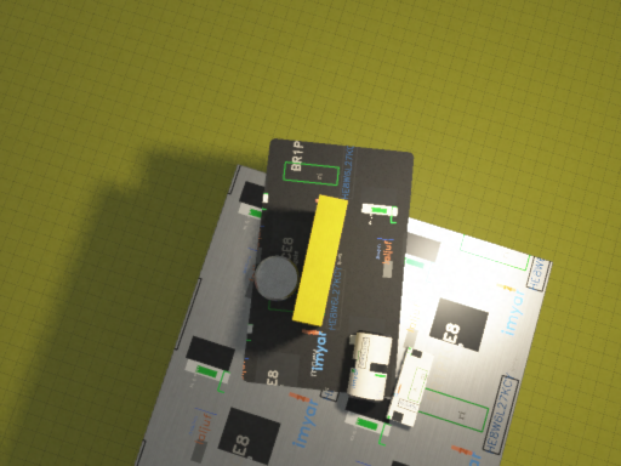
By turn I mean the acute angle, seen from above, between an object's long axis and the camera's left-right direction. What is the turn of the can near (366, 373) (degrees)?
80
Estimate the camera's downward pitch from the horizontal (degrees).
81
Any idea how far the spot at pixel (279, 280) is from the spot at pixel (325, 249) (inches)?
6
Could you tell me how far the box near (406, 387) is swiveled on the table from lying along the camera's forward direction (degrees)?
19
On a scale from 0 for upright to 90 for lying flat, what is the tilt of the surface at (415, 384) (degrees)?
90
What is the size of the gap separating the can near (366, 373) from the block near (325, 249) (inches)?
3
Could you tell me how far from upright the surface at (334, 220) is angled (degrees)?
90
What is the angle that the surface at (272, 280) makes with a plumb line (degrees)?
90
